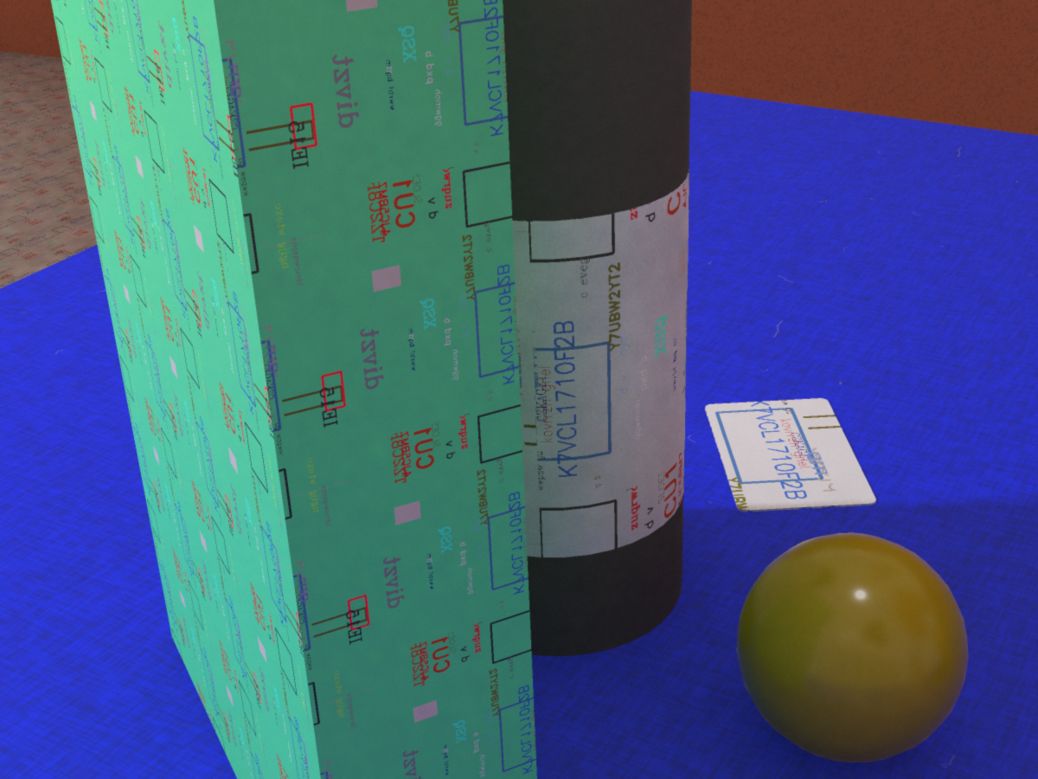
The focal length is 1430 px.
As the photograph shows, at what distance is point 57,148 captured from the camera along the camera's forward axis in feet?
13.332

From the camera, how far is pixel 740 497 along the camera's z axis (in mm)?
559

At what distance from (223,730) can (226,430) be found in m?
0.155

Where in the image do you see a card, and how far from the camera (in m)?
(787, 455), 0.586 m

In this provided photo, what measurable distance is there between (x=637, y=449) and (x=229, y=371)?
185 mm

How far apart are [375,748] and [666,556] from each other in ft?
0.616

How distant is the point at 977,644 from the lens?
47.5 cm

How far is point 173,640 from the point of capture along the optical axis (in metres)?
0.494

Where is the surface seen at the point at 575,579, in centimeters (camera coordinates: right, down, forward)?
(1.8, 6.2, 46.4)

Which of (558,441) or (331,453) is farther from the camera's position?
(558,441)

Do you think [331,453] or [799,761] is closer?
[331,453]

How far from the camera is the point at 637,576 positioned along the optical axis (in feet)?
1.553

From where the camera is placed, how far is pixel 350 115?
251mm

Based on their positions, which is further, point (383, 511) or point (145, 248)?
point (145, 248)

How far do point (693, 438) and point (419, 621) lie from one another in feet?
1.030

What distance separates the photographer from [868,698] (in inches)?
15.45

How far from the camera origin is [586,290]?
1.368 ft

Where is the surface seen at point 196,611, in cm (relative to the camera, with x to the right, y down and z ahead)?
(-9.5, 6.6, 42.3)
